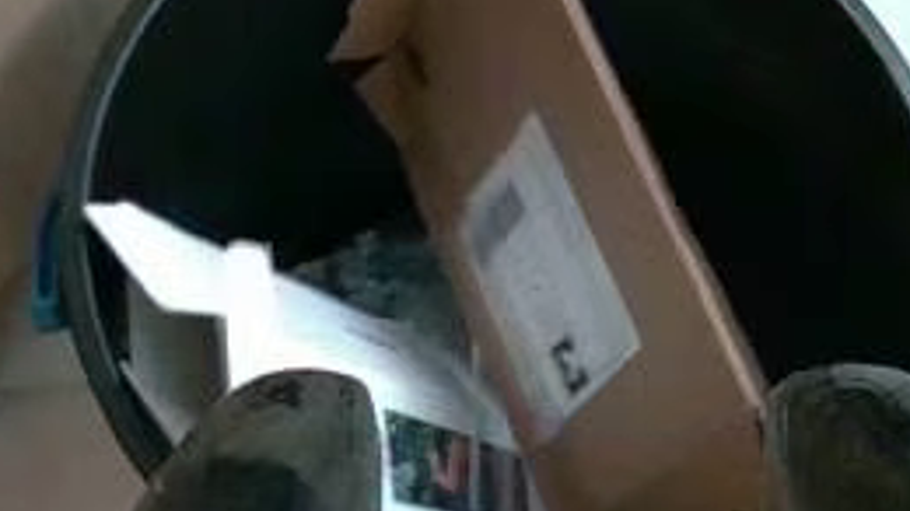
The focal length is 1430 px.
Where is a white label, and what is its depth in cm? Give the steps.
Pixel: (533, 250)
Opposite edges: (497, 160), (591, 394)
Apparent span = √((591 - 497)² + (394 - 160)²) = 252 px
Actual span ≈ 9.4 cm
Distance from the camera = focal length · actual span / apparent span = 1430 · 9.4 / 252 = 53.3 cm
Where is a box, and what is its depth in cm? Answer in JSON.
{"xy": [603, 327], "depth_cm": 50.5}
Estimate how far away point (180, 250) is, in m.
0.435
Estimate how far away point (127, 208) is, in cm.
43.5
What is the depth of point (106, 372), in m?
0.424
